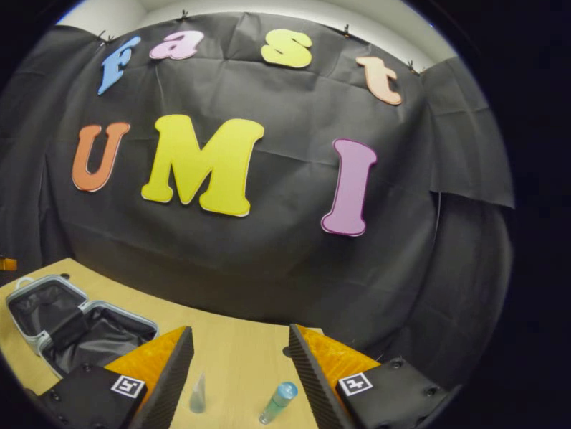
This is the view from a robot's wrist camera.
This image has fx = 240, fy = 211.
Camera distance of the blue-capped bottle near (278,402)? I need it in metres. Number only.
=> 0.257
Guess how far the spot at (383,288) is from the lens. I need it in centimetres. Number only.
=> 76.7
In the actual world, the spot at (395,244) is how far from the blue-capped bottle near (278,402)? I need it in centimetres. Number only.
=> 67.0
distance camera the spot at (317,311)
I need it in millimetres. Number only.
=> 746
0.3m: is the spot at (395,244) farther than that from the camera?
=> Yes
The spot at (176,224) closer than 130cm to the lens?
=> Yes
